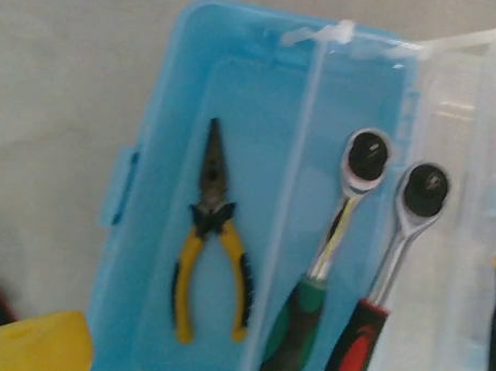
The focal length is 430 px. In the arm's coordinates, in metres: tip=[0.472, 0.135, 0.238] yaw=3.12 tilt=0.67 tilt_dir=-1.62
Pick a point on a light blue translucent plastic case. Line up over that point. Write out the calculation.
Light blue translucent plastic case: at (269, 117)
Going straight down, the gripper lands at: (295, 293)
Gap right in the image ~ -0.019 m
Gap up in the image ~ 0.127 m
Image right, in the arm's axes = (cos(yaw), sin(yaw)) = (cos(3.12), sin(3.12)) = (-1.000, 0.022)
Image up, in the arm's axes = (-sin(yaw), cos(yaw)) = (-0.022, -1.000)
Move = gap right * image right + gap up * image up = -0.019 * (-1.000, 0.022) + 0.127 * (-0.022, -1.000) = (0.016, -0.127) m
Target = tip + move = (0.472, 0.135) + (0.016, -0.127) = (0.488, 0.008) m
Length of the move = sqrt(0.016**2 + (-0.127)**2) = 0.128 m
Lined up already (within 0.02 m)? 0.128 >= 0.02, so no
